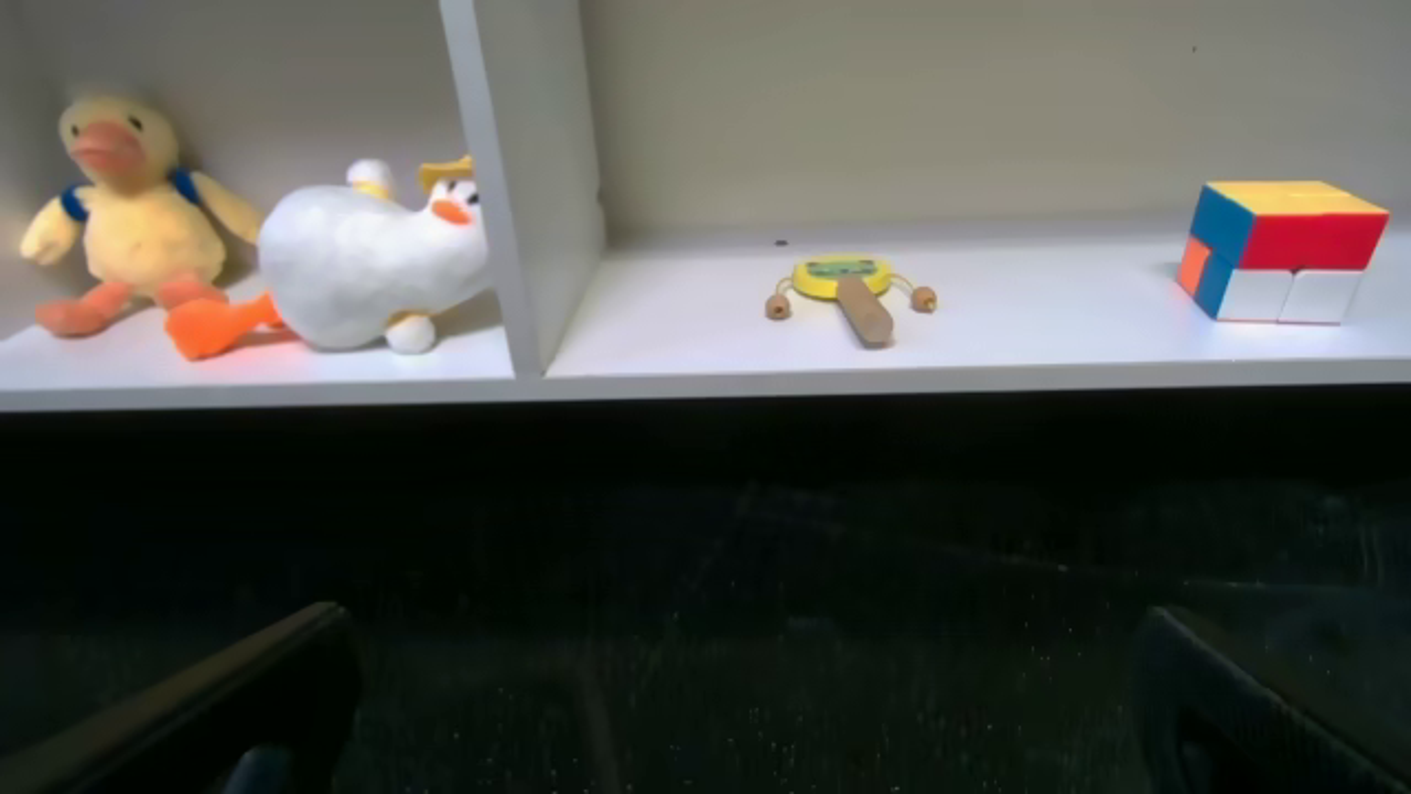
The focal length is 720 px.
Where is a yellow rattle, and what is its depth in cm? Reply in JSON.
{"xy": [849, 287], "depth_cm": 35.4}
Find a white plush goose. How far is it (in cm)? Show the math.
Pixel: (362, 261)
Edge pixels: (323, 185), (330, 346)
Apparent span = √((330 - 323)² + (346 - 185)²) = 161 px
Actual span ≈ 7.3 cm
Distance from the camera = focal length · actual span / apparent span = 720 · 7.3 / 161 = 32.6 cm
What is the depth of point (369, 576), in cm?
34.1
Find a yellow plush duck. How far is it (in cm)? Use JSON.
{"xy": [122, 204], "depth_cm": 38.8}
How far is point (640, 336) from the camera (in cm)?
34.5
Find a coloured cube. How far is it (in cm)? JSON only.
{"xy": [1284, 250], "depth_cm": 30.9}
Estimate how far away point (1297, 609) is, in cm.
29.3
